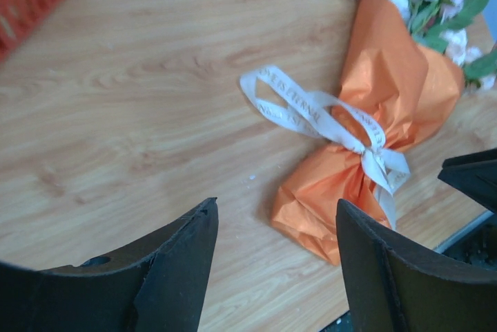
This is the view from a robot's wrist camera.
- Which side of the fingers is the red basket seen at <12, 17> on, and how far over in inches? Number only. Count right as positive.
= -9.4
- How far would the fingers have to move in a straight line to touch the ribbon seen at <304, 117> in inches? Number only.
= 9.9
- Tell me whether the jaws would still fall short of the red basket seen at <12, 17> once pushed 5 inches along their axis.
= yes
